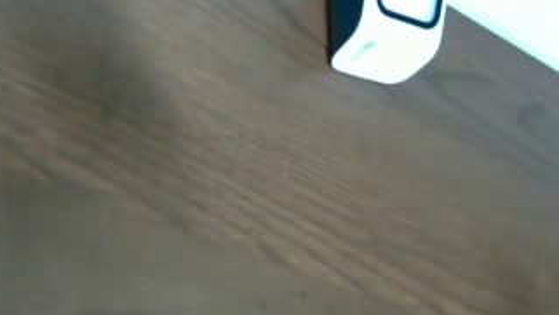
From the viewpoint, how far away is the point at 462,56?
0.661 m

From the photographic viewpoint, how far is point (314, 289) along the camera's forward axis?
0.463 m

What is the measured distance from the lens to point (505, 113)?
67.4 centimetres

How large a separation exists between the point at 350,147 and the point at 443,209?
11.8 centimetres

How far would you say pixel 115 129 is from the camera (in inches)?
16.06

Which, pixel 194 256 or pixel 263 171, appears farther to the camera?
pixel 263 171

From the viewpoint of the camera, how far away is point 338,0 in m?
0.554

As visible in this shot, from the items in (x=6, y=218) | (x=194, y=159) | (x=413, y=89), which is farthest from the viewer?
(x=413, y=89)

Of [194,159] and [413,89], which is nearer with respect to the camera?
[194,159]

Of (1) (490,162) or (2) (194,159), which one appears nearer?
(2) (194,159)

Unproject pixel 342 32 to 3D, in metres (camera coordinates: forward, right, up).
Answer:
(0.534, 0.053, 0.110)

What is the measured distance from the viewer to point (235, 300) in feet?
1.378

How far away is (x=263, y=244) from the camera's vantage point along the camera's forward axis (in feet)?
1.473

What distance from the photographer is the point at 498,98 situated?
2.220ft

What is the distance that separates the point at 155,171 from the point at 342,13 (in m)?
0.240

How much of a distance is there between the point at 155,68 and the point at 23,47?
101 mm

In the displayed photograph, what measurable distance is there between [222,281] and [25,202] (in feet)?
0.506

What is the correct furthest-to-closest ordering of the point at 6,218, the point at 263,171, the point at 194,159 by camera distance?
1. the point at 263,171
2. the point at 194,159
3. the point at 6,218

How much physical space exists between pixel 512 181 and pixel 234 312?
37.1cm

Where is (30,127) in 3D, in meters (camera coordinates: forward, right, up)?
(0.373, -0.171, 0.021)

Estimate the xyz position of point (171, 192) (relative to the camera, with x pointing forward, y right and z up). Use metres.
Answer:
(0.418, -0.081, -0.026)

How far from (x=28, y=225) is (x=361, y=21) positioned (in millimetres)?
318

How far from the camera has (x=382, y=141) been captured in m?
0.556
